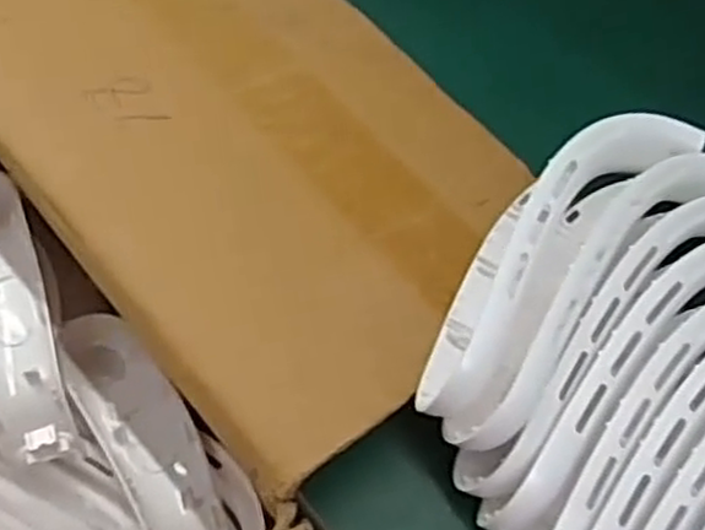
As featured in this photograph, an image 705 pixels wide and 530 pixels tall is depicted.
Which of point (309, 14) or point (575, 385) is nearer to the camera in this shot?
point (575, 385)

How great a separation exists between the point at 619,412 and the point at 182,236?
0.202 meters

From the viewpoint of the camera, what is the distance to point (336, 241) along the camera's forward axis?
406 millimetres

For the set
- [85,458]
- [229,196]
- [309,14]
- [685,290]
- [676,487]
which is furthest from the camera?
[85,458]

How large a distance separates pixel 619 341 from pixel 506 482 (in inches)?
2.96

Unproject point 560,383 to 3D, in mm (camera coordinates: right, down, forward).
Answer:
(84, 47, 348)

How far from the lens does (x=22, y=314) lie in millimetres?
552

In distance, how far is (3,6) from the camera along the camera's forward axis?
46.6 centimetres

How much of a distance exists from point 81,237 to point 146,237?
1.07 inches

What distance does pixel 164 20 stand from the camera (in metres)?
0.470

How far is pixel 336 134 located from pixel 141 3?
5.03 inches

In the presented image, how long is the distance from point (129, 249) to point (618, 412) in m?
0.218

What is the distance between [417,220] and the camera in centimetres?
42.1

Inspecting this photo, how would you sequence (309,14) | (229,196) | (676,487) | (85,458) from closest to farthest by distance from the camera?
(676,487) → (229,196) → (309,14) → (85,458)

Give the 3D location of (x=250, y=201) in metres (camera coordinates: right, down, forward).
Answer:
(-0.045, -0.029, 0.412)

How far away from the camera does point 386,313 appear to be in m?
0.389

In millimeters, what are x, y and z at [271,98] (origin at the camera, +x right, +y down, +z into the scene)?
(-38, -81, 444)

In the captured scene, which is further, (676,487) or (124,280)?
(124,280)

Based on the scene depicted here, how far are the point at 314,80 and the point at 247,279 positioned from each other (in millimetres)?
122

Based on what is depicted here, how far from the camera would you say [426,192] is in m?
0.430

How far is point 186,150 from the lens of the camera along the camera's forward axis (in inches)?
16.78

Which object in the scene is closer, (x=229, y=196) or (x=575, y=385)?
(x=575, y=385)

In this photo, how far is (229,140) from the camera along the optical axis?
43.0cm
